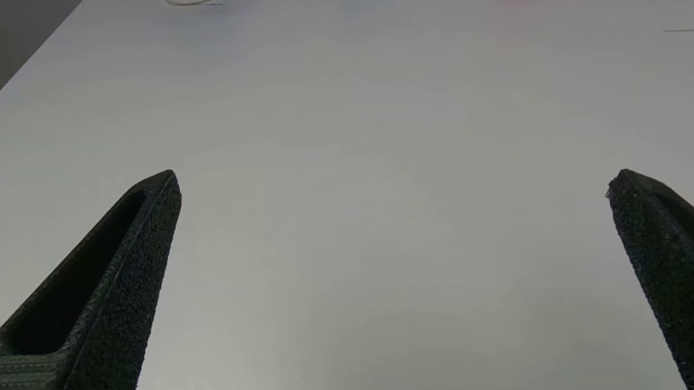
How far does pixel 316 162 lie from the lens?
324mm

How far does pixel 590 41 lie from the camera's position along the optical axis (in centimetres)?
41.6

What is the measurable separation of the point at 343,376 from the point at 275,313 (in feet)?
0.147

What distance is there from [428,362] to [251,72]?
263mm

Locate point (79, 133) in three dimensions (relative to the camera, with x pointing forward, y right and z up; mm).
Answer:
(360, -176, 40)

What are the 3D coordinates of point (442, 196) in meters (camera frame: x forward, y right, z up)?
(0.297, 0.052, -0.001)

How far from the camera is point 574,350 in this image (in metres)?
0.225

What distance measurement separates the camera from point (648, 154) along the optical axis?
0.315 meters

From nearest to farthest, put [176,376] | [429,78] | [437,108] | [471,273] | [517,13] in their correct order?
[176,376] → [471,273] → [437,108] → [429,78] → [517,13]

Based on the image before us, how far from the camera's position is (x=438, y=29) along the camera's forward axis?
17.41 inches

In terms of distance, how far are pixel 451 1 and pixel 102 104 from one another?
0.982 ft

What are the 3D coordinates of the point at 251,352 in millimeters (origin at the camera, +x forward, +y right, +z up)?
(233, -41, -67)

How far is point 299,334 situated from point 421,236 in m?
0.081

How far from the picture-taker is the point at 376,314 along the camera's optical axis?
0.799ft

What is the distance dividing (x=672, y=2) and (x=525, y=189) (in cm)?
29.1

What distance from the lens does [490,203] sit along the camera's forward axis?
29.2cm

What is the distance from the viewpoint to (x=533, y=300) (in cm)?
24.5

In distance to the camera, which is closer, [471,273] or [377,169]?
[471,273]

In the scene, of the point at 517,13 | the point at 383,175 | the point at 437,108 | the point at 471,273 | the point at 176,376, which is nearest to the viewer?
the point at 176,376

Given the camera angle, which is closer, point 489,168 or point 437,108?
point 489,168

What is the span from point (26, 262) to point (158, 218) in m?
0.214

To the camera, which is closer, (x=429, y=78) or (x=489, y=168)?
(x=489, y=168)

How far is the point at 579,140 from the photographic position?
32.7 cm
